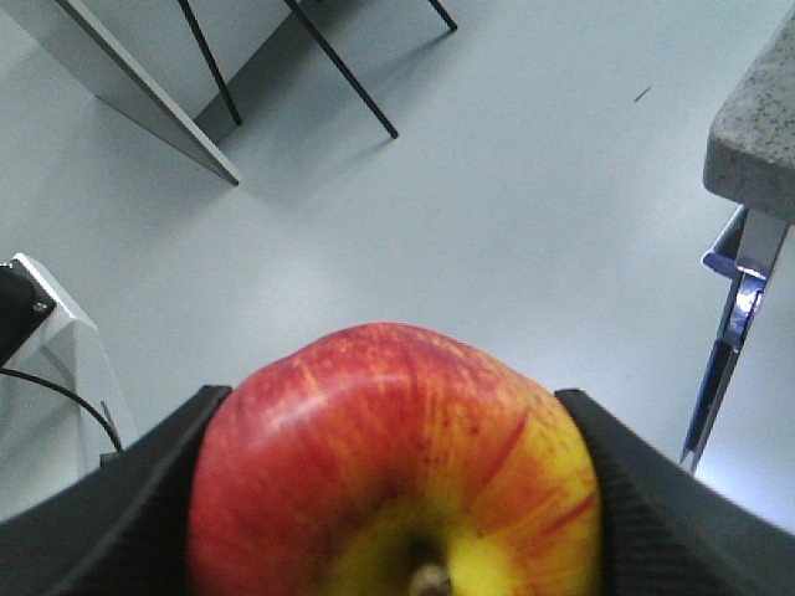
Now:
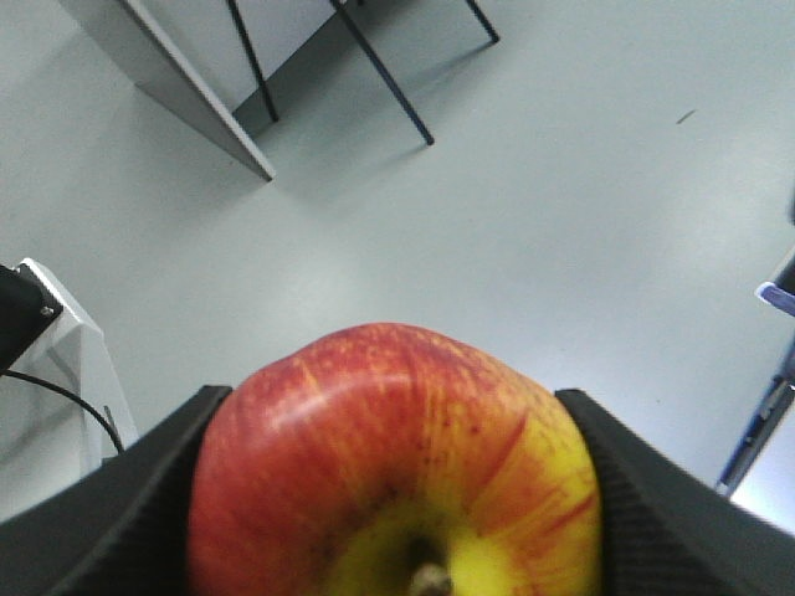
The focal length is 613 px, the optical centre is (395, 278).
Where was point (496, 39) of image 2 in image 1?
[454, 28]
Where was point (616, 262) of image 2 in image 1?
[583, 242]
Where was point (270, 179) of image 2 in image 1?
[237, 183]
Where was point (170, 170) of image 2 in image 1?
[137, 180]
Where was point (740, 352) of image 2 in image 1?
[707, 321]
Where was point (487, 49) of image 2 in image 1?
[446, 38]
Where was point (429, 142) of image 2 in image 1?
[393, 135]
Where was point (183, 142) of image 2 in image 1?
[148, 151]
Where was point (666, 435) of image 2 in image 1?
[640, 407]
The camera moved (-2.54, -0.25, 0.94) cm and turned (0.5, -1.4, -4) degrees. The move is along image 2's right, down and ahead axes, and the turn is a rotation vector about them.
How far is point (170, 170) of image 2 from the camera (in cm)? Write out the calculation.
Same point in image 1: (137, 180)
Lens distortion: small
Corrected for the turn = (137, 180) rotated by (-0.5, 1.4, 4) degrees = (162, 169)
Disparity in x = 162 - 170 = -8 px, too small to triangulate
Depth by eye: about 177.0 cm
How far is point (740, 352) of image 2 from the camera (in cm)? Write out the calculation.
Same point in image 1: (707, 321)
Lens distortion: small
Corrected for the turn = (707, 321) rotated by (-0.5, 1.4, 4) degrees = (722, 349)
Disparity in x = 722 - 740 = -18 px
Pixels from centre = 722 - 395 = 327 px
Depth = (focal length * move right - pixels from centre * move ahead) / disparity = (613 * (-2.54) - 327 * 0.94) / (-18) = (-1557.02 - 307.38) / (-18) = -1864.4 / (-18) = 103.6 cm
